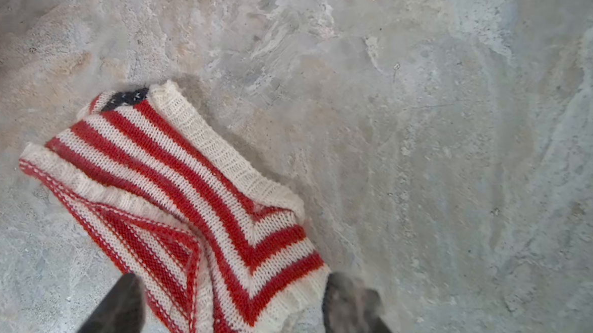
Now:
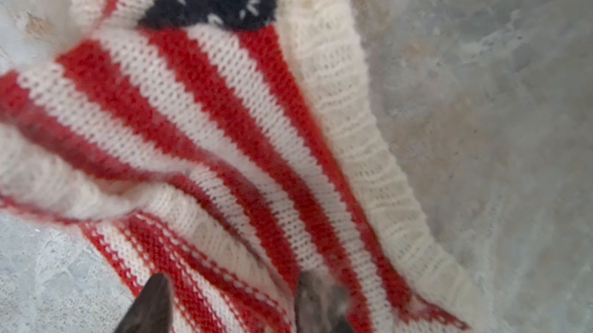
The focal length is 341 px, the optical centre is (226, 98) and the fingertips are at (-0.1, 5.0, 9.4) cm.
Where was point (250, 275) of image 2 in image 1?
[171, 223]
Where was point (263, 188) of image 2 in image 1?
[166, 173]
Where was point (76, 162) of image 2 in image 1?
[77, 166]
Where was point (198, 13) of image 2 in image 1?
[118, 103]
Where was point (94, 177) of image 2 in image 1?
[85, 172]
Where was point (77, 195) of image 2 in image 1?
[79, 179]
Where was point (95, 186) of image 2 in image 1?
[86, 175]
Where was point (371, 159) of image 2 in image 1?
[213, 144]
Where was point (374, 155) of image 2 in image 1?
[214, 142]
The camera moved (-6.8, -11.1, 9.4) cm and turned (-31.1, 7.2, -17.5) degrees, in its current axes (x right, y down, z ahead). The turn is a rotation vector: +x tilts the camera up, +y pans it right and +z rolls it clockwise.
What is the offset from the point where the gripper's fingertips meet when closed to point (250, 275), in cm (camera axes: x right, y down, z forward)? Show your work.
In image 1: (171, 223)
Lens distortion: small
With the camera's turn undone = (171, 223) rotated by (31.1, -7.2, 17.5) degrees = (121, 6)
Shift in y = 6 − 275 = -269 px
Pixels from centre = 6 − 98 = -92 px
Depth = (focal length × move down − pixels from centre × move ahead) ÷ shift = (341 × (-11.1) − (-92) × 9.4) ÷ (-269) = (-3785.1 − (-864.8)) ÷ (-269) = -2920.3 ÷ (-269) = 10.9 cm
Right of the camera ≈ 0.8 cm
Down from the camera ≈ 5.3 cm
Offset = (right, down, depth) − fingertips = (0.8, 5.3, 10.9) − (-0.1, 5.0, 9.4) = (0.9, 0.3, 1.5) cm
Between the fingers? maybe
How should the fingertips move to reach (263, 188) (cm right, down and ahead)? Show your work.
In image 1: (166, 173)
Lens distortion: small
With the camera's turn undone = (166, 173) rotated by (31.1, -7.2, 17.5) degrees = (125, -47)
Shift in y = -47 − 188 = -235 px
Pixels from centre = -47 − 98 = -145 px
Depth = (focal length × move down − pixels from centre × move ahead) ÷ shift = (341 × (-11.1) − (-145) × 9.4) ÷ (-235) = (-3785.1 − (-1363)) ÷ (-235) = -2422.1 ÷ (-235) = 10.3 cm
Right of the camera ≈ 1.1 cm
Down from the camera ≈ 2.5 cm
Offset = (right, down, depth) − fingertips = (1.1, 2.5, 10.3) − (-0.1, 5.0, 9.4) = (1.2, -2.5, 0.9) cm
Between the fingers? no
